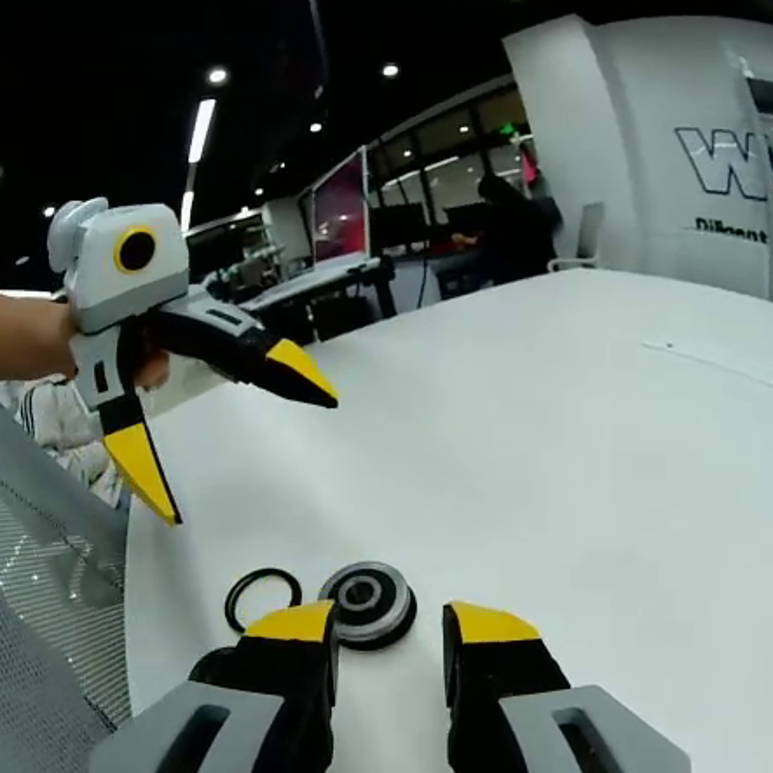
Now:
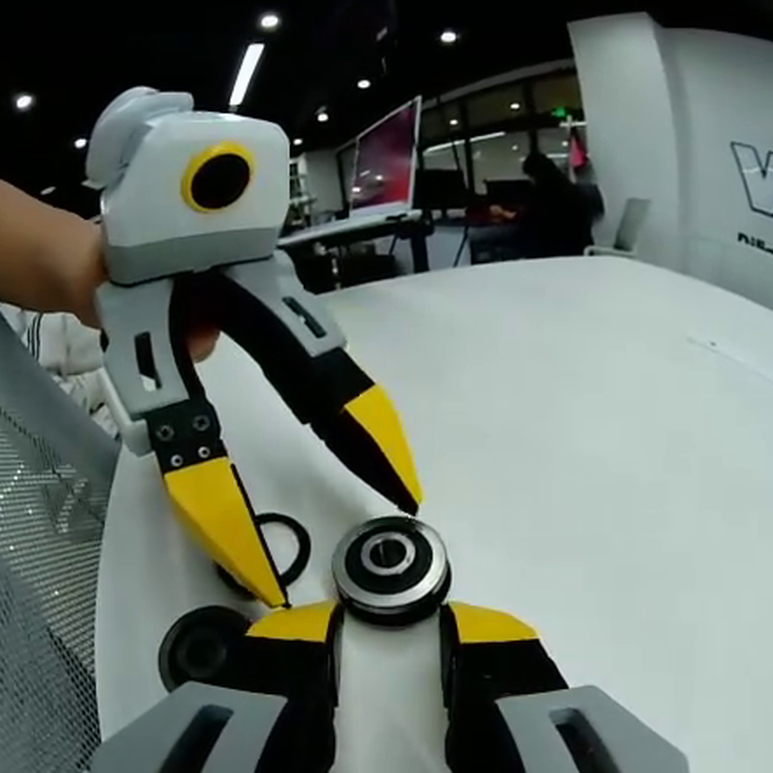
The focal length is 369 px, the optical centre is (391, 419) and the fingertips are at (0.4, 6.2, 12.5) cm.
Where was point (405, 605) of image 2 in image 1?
[375, 633]
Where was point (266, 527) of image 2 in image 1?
[262, 581]
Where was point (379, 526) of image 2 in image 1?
[353, 570]
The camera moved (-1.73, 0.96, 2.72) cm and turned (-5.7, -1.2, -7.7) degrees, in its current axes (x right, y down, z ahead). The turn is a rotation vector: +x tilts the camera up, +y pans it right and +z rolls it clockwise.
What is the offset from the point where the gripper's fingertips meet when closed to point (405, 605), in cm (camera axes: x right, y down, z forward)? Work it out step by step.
Match in image 1: (375, 633)
Lens distortion: too large to triangulate
Depth ≈ 11.2 cm
Right of the camera ≈ 0.5 cm
Down from the camera ≈ 6.2 cm
From the fingertips = (right, down, depth) - fingertips = (0.5, 6.2, 11.2) - (0.4, 6.2, 12.5) = (0.1, 0.0, -1.3) cm
Between the fingers? yes
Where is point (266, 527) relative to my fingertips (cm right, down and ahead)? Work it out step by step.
Match in image 1: (262, 581)
Lens distortion: too large to triangulate
Depth ≈ 16.6 cm
Right of the camera ≈ -6.1 cm
Down from the camera ≈ 5.3 cm
From the fingertips = (right, down, depth) - fingertips = (-6.1, 5.3, 16.6) - (0.4, 6.2, 12.5) = (-6.5, -0.9, 4.1) cm
Between the fingers? no
